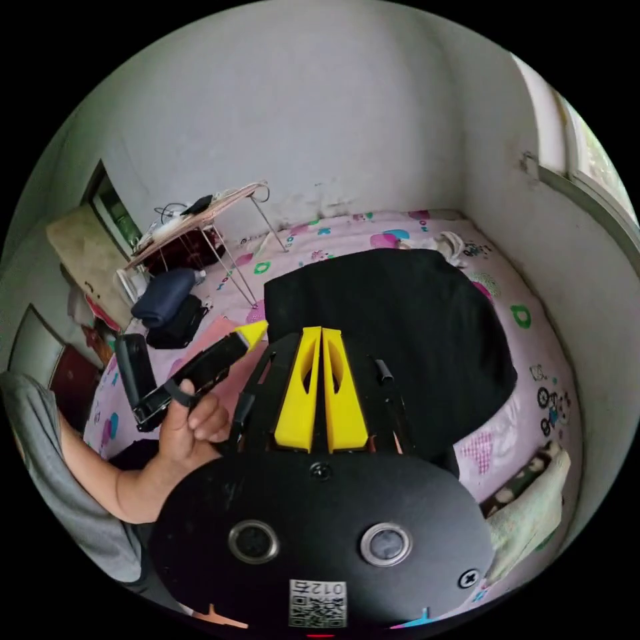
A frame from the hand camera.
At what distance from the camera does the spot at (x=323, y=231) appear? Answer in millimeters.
roughly 1120 millimeters
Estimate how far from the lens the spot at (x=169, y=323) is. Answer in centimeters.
roughly 66.8 centimeters
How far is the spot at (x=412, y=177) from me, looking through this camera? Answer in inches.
roughly 34.1 inches
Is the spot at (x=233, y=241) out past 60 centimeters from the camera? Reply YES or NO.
YES
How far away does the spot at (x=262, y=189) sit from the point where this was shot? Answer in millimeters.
roughly 1040 millimeters
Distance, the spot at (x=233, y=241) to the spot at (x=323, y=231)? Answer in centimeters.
roughly 80.0 centimeters
